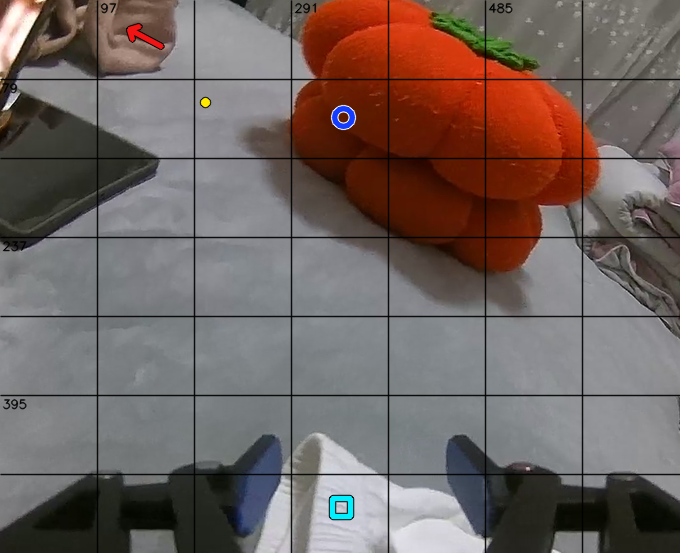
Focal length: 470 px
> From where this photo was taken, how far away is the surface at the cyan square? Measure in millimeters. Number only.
173
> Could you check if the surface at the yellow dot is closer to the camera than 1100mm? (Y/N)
Y
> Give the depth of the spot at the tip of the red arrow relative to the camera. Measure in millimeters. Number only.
537
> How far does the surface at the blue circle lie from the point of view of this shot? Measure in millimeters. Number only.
429
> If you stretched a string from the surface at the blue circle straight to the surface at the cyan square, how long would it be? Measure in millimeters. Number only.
354
